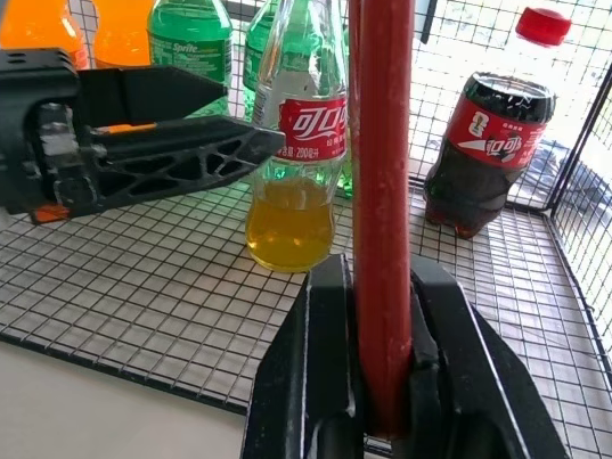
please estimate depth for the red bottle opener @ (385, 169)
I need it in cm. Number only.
5.9
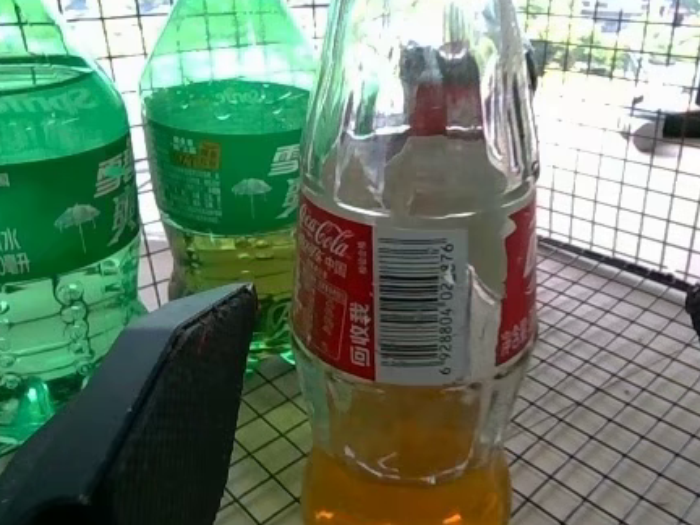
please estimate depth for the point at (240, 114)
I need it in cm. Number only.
18.9
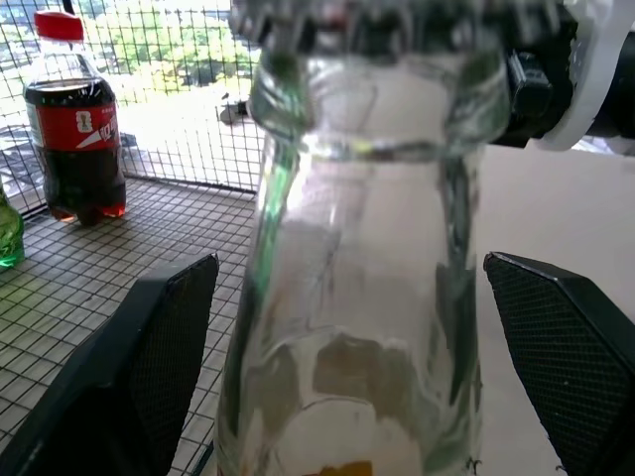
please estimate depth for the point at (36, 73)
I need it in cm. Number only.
28.2
